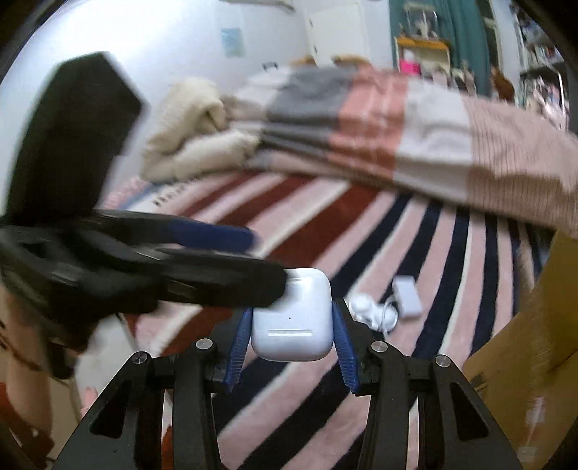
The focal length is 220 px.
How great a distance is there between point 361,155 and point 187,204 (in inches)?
16.32

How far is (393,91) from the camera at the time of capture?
16.53 inches

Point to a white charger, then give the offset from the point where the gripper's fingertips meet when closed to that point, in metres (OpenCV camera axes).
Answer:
(407, 297), offset (0.142, 0.024, 0.107)

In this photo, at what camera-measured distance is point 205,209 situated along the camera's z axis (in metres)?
0.460

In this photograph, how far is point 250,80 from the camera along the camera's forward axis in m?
0.572

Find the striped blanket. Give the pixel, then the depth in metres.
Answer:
[361, 224], 0.363 metres

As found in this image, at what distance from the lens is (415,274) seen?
0.271 meters

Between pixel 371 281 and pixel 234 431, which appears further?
pixel 371 281

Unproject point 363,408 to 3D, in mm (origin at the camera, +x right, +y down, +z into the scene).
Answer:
(72, 155, 163)

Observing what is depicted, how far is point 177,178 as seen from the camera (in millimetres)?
612

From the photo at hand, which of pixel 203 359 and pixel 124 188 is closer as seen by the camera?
pixel 203 359

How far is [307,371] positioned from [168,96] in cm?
82.7

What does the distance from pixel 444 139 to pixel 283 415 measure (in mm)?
515

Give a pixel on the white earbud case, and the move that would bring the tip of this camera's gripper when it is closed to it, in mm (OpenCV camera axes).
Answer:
(292, 322), offset (1, -1, -28)

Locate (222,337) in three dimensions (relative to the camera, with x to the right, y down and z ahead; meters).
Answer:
(-0.026, 0.036, 0.080)

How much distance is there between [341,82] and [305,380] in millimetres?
652

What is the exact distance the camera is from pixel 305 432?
154 millimetres

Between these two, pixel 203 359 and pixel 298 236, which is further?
pixel 298 236

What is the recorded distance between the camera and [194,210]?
0.464 m

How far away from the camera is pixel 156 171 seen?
0.598m
